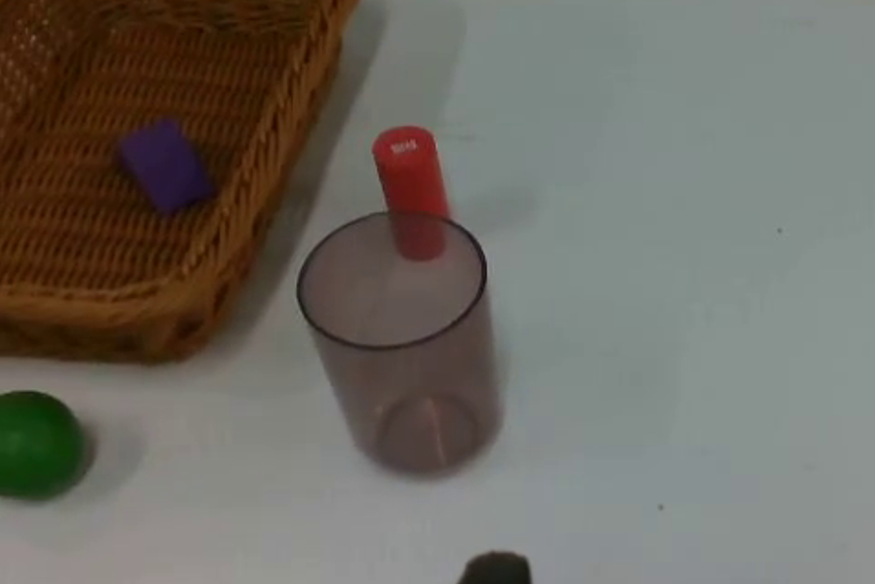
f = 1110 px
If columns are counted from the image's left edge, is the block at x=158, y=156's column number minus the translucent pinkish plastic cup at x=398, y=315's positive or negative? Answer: Negative
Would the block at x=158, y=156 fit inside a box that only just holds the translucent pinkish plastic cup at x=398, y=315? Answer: Yes
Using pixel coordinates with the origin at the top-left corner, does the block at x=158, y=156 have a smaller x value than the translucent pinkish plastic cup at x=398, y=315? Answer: Yes
